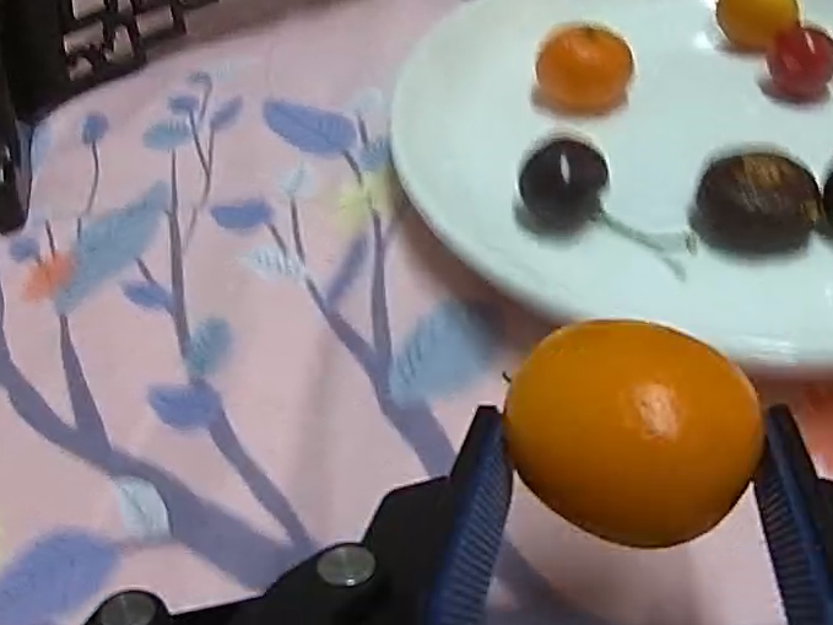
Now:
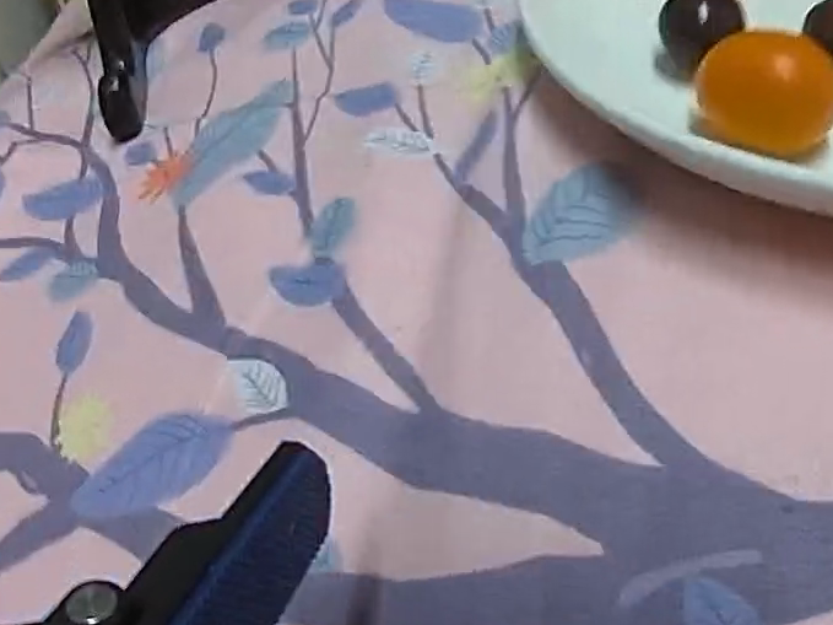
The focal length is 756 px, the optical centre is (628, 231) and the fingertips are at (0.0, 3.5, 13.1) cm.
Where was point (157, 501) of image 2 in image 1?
[50, 617]
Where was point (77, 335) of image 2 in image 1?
out of view
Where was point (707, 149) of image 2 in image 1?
[561, 302]
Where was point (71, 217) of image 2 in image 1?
out of view
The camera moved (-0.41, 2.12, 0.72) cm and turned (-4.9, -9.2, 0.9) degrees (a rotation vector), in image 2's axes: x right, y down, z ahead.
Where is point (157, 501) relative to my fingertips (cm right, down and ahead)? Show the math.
Same point in image 1: (50, 617)
Lens distortion: too large to triangulate
Estimated depth ≈ 16.0 cm
Right of the camera ≈ -12.3 cm
Down from the camera ≈ 7.1 cm
From the fingertips = (right, down, depth) - fingertips = (-12.3, 7.1, 16.0) - (0.0, 3.5, 13.1) = (-12.3, 3.6, 2.9) cm
Between the fingers? no
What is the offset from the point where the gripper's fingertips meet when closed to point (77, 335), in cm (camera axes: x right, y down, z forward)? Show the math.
Same point in image 1: out of view, so can't triangulate
Estimated depth ≈ 20.0 cm
Right of the camera ≈ -18.3 cm
Down from the camera ≈ 3.5 cm
From the fingertips = (right, down, depth) - fingertips = (-18.3, 3.5, 20.0) - (0.0, 3.5, 13.1) = (-18.3, 0.0, 6.9) cm
Between the fingers? no
